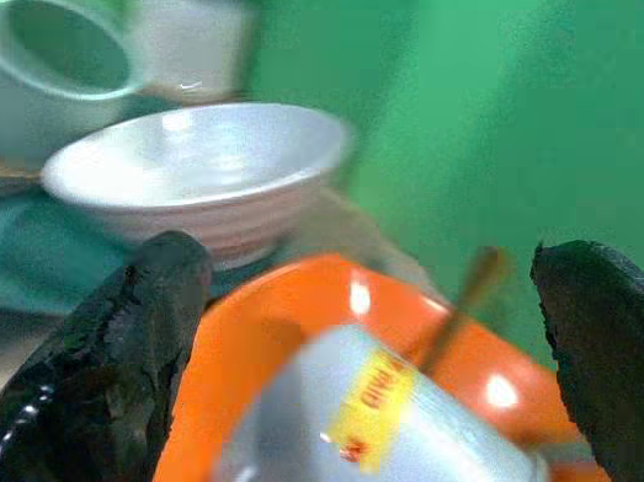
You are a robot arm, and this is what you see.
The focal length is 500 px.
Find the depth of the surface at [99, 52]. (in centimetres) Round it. Depth: 31cm.
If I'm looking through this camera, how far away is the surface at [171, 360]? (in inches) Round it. Around 3in.
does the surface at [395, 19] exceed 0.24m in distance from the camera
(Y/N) Y
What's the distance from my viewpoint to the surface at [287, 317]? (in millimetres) The surface at [287, 317] sits about 224mm away.
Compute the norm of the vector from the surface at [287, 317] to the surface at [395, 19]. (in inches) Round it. Somewhere around 9in.
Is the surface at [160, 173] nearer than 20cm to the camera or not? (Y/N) N
